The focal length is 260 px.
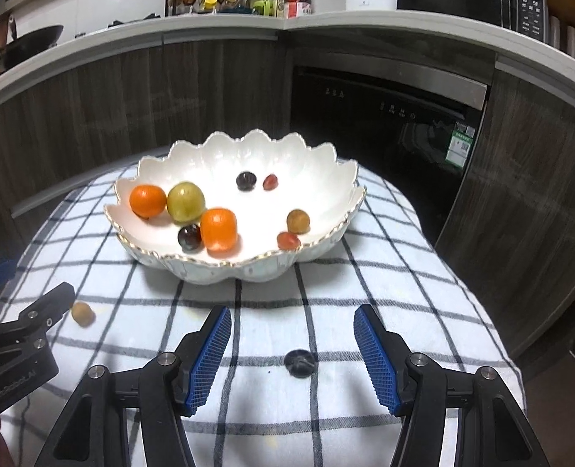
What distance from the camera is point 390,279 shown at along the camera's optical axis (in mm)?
237

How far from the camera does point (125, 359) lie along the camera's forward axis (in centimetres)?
15.8

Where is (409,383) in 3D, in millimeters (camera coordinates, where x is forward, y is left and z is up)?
(65, -39, -48)

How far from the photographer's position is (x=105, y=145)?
55.7 centimetres

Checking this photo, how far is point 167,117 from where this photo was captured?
62.7cm

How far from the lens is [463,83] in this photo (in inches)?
12.80

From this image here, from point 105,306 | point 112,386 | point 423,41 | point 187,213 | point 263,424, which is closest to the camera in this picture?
point 112,386

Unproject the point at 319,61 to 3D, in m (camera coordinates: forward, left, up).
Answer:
(0.606, -0.087, 0.490)

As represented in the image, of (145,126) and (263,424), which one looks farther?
(145,126)

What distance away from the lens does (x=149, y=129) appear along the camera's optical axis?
2.017 feet

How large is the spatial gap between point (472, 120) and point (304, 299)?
435mm

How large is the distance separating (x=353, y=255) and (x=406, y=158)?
366 millimetres

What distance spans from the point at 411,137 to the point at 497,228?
26.3 cm

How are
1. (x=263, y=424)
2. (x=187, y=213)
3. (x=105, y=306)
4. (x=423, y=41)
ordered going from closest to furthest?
(x=263, y=424), (x=105, y=306), (x=187, y=213), (x=423, y=41)

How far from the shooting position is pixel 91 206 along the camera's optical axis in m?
0.32

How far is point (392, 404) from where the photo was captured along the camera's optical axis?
6.2 cm

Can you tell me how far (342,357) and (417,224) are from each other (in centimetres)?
23.3

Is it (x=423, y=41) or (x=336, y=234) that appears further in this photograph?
(x=423, y=41)

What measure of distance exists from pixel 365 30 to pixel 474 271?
23.69 inches

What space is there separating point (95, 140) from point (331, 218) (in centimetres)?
68.0

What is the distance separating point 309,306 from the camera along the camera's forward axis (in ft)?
0.71

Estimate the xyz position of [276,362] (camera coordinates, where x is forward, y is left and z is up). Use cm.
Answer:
(17.3, 0.8, -9.6)

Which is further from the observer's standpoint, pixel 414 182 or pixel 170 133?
pixel 170 133
